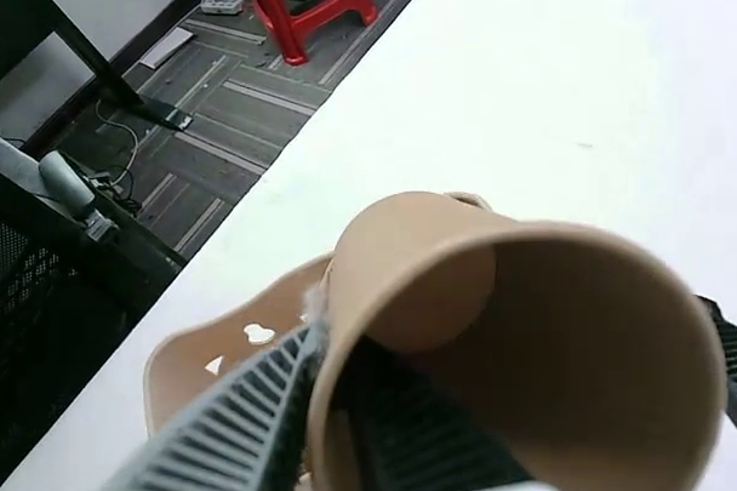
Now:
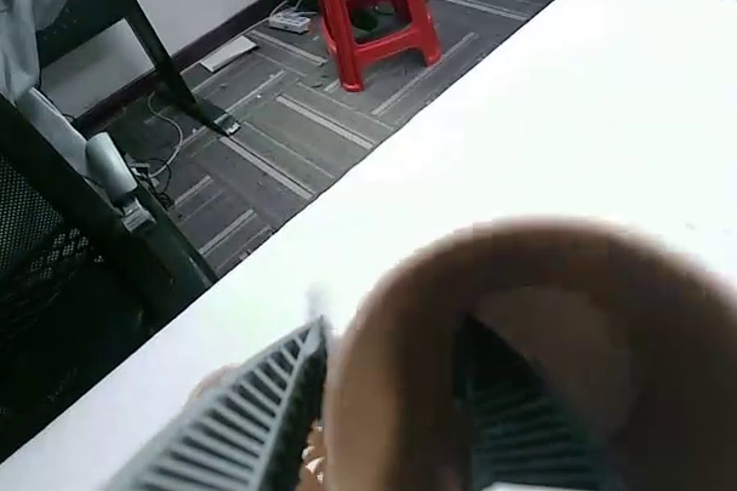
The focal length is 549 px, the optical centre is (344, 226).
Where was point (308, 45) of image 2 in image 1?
[245, 25]
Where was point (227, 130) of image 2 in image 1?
[180, 125]
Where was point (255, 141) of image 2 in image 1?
[209, 130]
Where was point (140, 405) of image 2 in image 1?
[128, 392]
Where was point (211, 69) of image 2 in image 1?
[153, 67]
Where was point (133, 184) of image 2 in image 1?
[91, 196]
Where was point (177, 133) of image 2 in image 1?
[131, 137]
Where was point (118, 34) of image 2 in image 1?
[51, 48]
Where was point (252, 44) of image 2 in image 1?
[189, 34]
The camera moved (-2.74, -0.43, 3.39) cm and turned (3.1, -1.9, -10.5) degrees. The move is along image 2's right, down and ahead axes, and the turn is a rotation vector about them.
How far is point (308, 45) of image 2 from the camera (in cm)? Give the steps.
In image 1: (245, 25)
Lens distortion: small
Corrected for the turn = (245, 25) rotated by (-3.1, 1.9, 10.5) degrees = (300, 46)
Disparity in x = 300 - 308 = -8 px, too small to triangulate
Estimated depth: about 170.8 cm
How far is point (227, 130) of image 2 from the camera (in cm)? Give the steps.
In image 1: (180, 125)
Lens distortion: small
Corrected for the turn = (180, 125) rotated by (-3.1, 1.9, 10.5) degrees = (219, 130)
Disparity in x = 219 - 227 = -8 px, too small to triangulate
Estimated depth: about 159.2 cm
